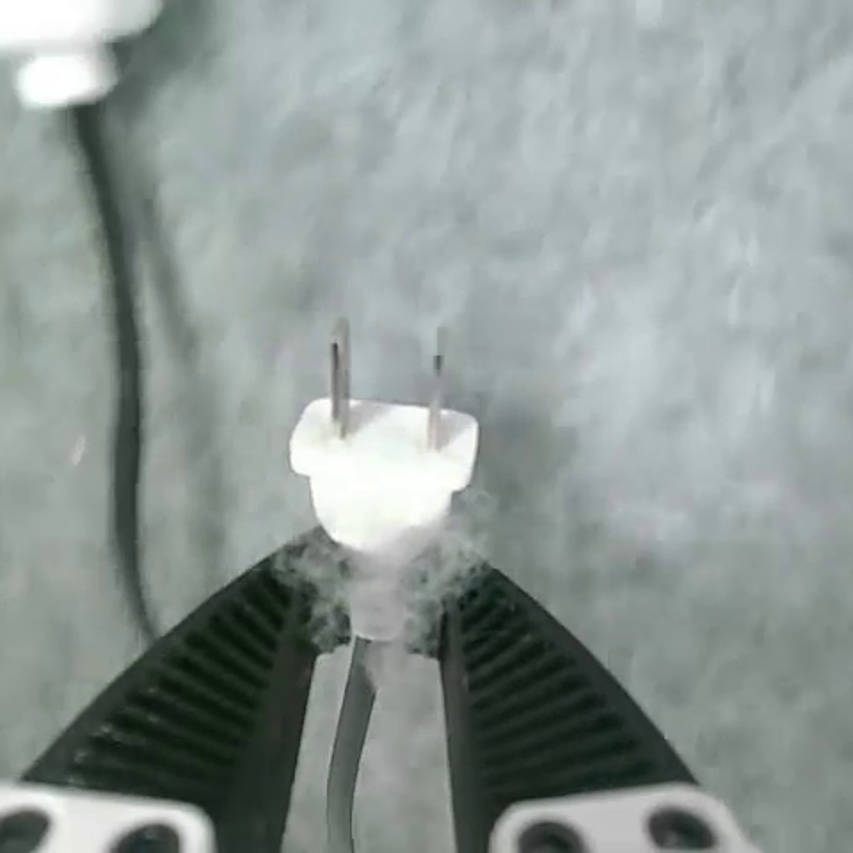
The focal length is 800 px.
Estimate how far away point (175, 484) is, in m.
0.153
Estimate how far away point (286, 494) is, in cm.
15.1
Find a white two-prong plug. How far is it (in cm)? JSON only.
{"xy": [386, 466], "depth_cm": 11.0}
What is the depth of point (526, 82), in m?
0.115
